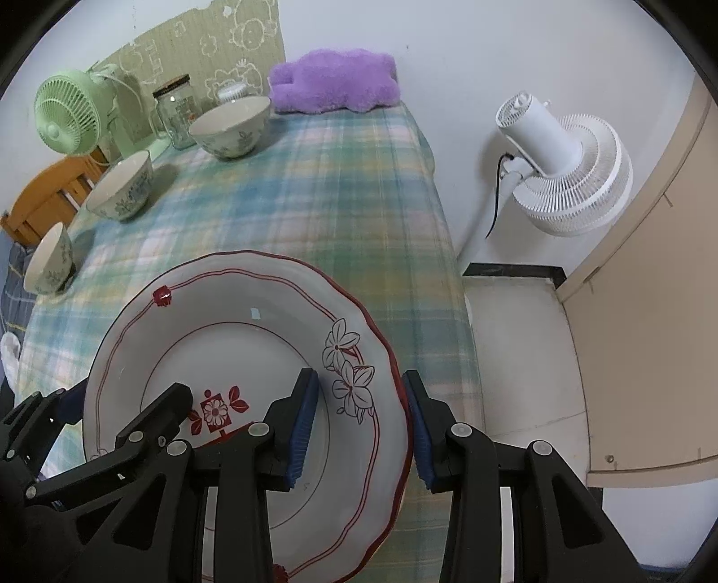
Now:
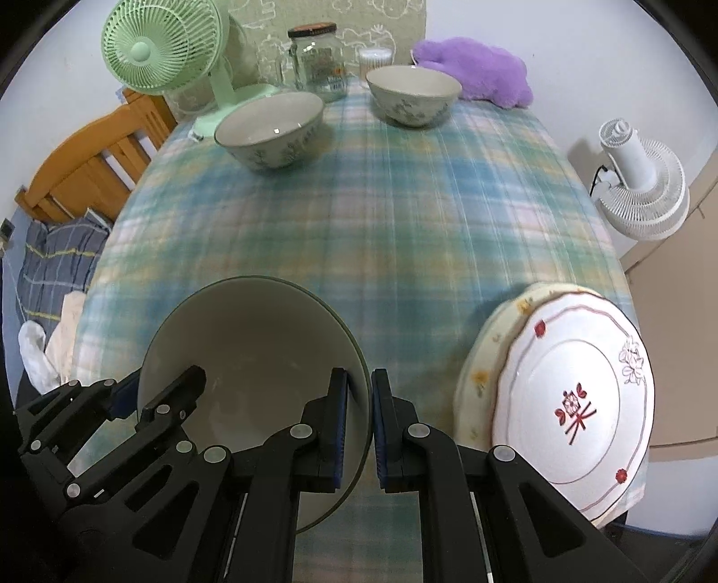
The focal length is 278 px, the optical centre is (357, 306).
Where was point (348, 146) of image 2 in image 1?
[176, 190]
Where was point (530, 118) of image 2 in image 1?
[391, 115]
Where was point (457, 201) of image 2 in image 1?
[224, 227]
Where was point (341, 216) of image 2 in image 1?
[143, 255]
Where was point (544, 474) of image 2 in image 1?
hidden
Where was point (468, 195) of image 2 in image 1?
[239, 218]
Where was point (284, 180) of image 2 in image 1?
[129, 227]
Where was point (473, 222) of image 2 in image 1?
[227, 245]
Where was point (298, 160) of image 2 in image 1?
[143, 208]
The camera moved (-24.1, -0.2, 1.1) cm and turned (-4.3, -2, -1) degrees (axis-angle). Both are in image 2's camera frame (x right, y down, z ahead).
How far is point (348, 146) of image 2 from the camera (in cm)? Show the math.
In image 1: (176, 190)
Lens distortion: too large to triangulate
Depth by eye ≈ 30.2 cm
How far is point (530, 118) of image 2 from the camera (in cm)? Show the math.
In image 1: (391, 115)
Lens distortion: too large to triangulate
Depth by eye ≈ 34.2 cm
